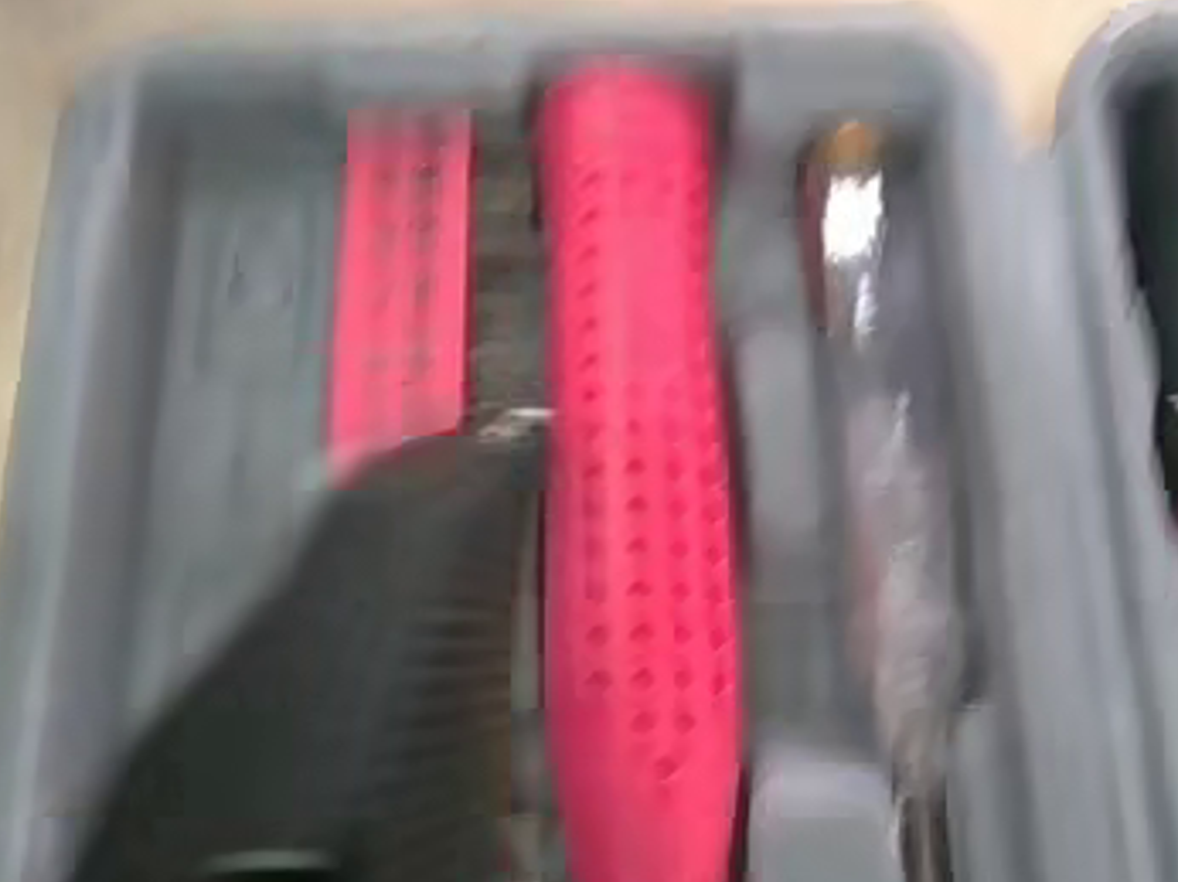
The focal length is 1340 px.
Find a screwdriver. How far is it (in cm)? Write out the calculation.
Position in the image: (641, 546)
Endpoints: (545, 605), (732, 603)
Size in the image = sqrt((732 - 545)**2 + (605 - 603)**2) = 187 px
Real size ~ 2.1 cm
Distance = focal length * real size / size in the image = 1340 * 2.1 / 187 = 15.0 cm
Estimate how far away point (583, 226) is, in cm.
16.5
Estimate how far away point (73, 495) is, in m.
0.150
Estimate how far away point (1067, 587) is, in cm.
14.8
